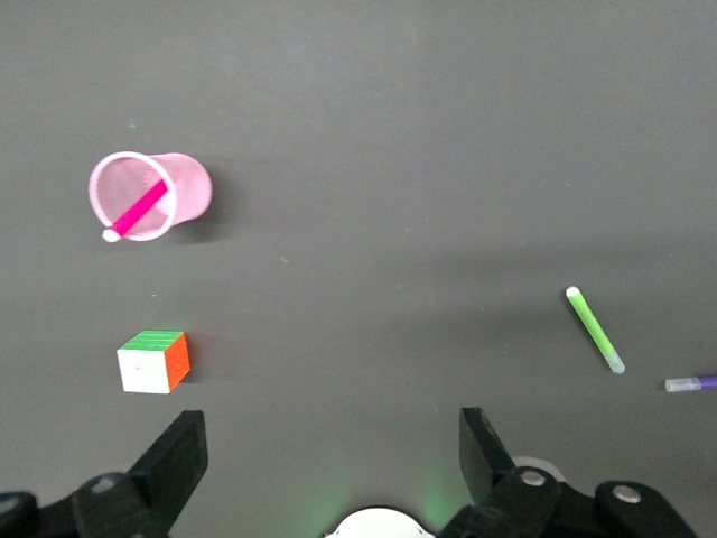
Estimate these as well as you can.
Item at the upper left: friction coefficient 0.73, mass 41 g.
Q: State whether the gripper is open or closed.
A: open
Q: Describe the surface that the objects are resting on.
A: The objects are on a plain, flat grey surface.
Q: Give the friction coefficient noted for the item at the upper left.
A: 0.73
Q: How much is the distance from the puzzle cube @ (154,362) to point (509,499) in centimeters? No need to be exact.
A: approximately 53 cm
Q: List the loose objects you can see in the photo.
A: cup, three markers, puzzle cube
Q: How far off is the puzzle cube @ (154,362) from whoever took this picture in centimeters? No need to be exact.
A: approximately 54 cm
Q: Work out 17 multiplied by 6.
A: 102
